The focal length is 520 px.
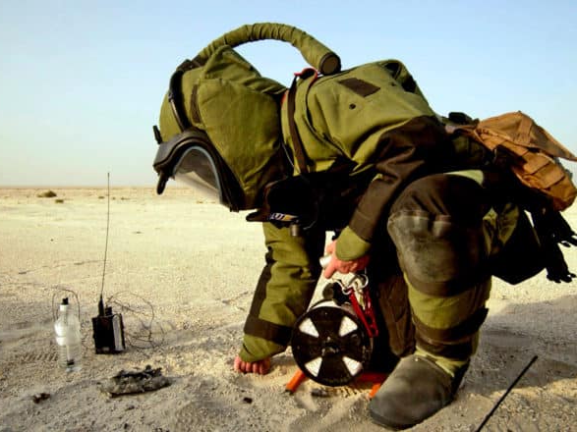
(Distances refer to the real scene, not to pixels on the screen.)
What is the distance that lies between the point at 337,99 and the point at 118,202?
20.5 m

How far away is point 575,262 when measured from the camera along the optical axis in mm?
6189

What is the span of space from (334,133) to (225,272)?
12.0 feet

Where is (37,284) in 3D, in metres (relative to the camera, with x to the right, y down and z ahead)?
(-2.36, 0.64, 4.89)

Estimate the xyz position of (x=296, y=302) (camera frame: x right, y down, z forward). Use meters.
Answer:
(0.04, 0.47, 2.83)

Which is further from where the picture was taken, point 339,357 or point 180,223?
point 180,223

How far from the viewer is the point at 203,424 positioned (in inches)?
85.2

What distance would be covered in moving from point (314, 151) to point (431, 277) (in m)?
0.80

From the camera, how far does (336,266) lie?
2.38 meters

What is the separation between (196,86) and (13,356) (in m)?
1.87

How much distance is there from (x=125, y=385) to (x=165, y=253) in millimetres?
4583

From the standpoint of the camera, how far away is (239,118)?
8.09 ft

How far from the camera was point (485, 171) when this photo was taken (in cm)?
225

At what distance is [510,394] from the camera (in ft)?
7.91

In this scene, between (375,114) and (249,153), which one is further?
(249,153)

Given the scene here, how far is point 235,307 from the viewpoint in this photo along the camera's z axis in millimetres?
4186

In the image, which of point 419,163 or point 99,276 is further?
point 99,276

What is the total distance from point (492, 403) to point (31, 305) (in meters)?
3.42

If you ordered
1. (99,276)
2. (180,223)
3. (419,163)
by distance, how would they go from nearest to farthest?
(419,163) → (99,276) → (180,223)

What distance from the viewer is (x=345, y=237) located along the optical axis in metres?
2.25

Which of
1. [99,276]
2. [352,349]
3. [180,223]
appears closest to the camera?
[352,349]

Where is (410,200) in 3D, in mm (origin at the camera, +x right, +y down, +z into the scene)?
(476, -60, 2035)

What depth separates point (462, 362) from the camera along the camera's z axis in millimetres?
2186
